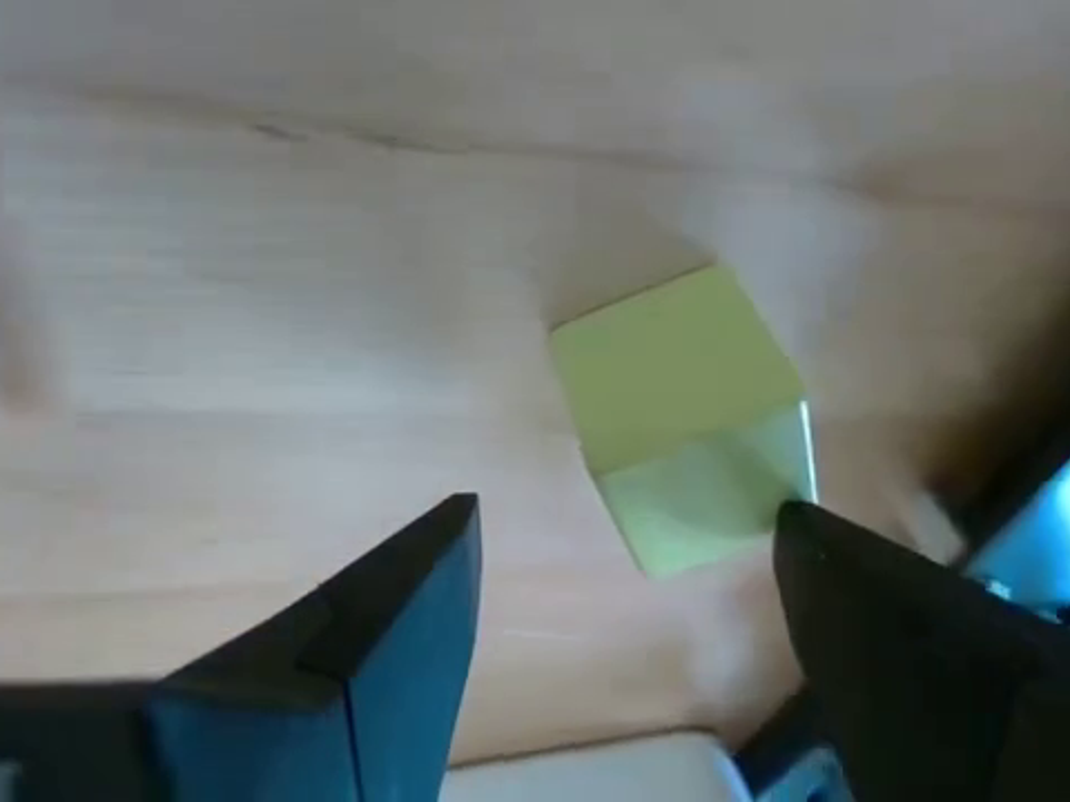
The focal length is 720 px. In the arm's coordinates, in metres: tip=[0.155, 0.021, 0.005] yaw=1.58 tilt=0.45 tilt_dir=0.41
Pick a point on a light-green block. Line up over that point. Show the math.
Light-green block: pixel (676, 370)
Spot straight below the gripper: (648, 522)
Gap right in the image ≈ 0.004 m
Gap up in the image ≈ 0.024 m
Image right, in the arm's axes = (cos(yaw), sin(yaw)) = (cos(1.58), sin(1.58)) = (-0.009, 1.000)
Image up, in the arm's axes = (-sin(yaw), cos(yaw)) = (-1.000, -0.009)
Move = gap right × image right + gap up × image up = 0.004 × (-0.009, 1.000) + 0.024 × (-1.000, -0.009) = (-0.024, 0.004) m
Target = tip + move = (0.155, 0.021) + (-0.024, 0.004) = (0.131, 0.025) m
Distance to move = √((-0.024)² + 0.004²) = 0.024 m
Lined up to begin with (within 0.02 m)? 0.024 ≥ 0.02, so no
